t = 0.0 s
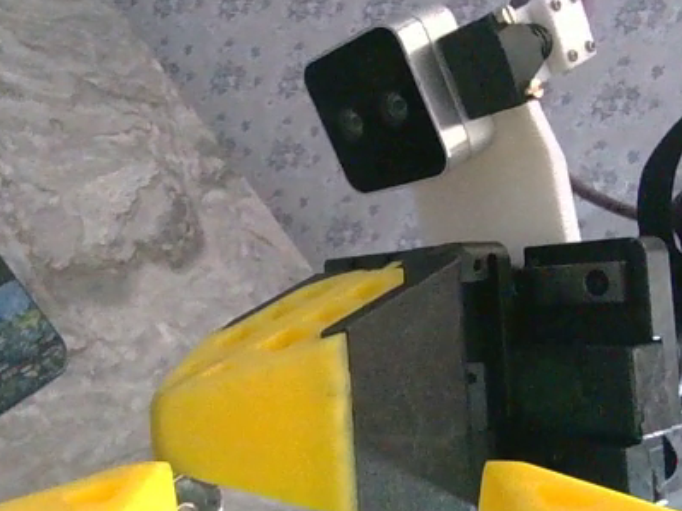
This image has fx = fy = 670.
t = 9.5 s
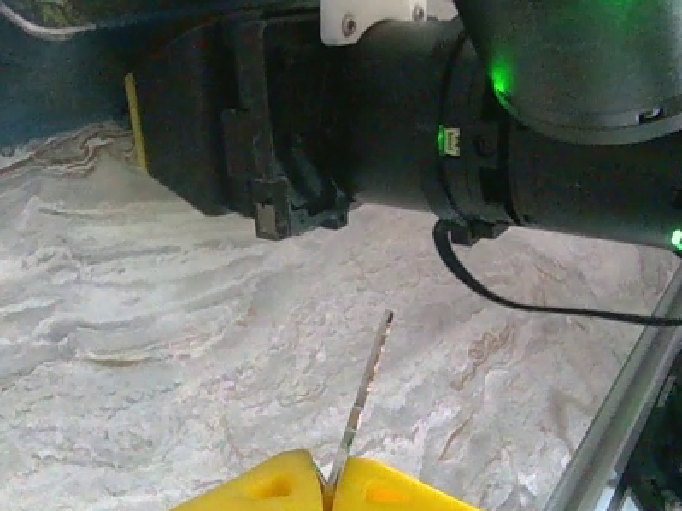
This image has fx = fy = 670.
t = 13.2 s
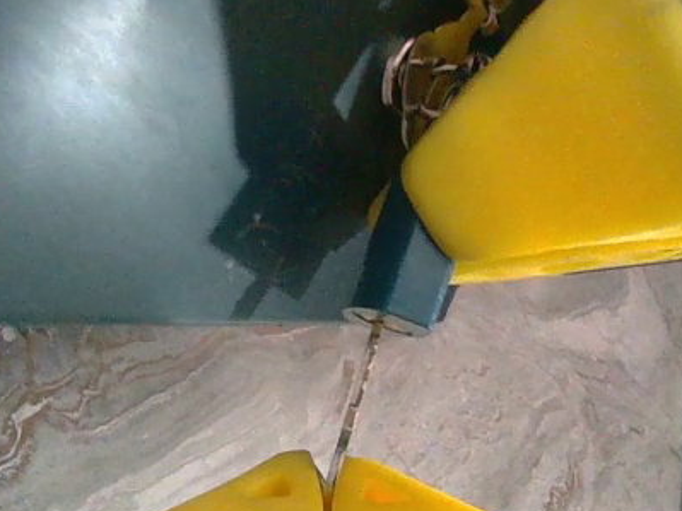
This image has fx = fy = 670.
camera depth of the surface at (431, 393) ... 29 cm
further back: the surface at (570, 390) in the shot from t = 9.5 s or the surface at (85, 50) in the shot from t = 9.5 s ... The surface at (570, 390) in the shot from t = 9.5 s
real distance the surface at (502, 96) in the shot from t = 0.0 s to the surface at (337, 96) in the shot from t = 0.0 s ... 4 cm
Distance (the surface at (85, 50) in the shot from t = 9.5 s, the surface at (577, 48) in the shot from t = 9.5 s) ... 13 cm
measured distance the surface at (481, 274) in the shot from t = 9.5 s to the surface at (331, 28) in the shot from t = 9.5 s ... 26 cm
